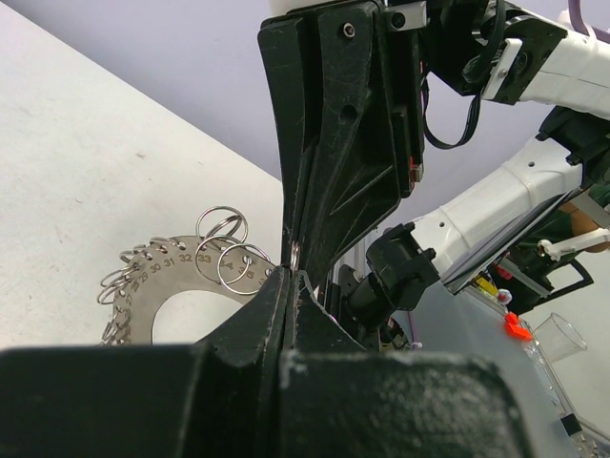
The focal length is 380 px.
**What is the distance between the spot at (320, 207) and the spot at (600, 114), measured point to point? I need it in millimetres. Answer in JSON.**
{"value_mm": 355}

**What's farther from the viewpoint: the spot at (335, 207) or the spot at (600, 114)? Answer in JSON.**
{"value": "spot at (600, 114)"}

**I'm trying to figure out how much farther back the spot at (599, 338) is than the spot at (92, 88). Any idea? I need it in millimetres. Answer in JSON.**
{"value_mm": 1015}

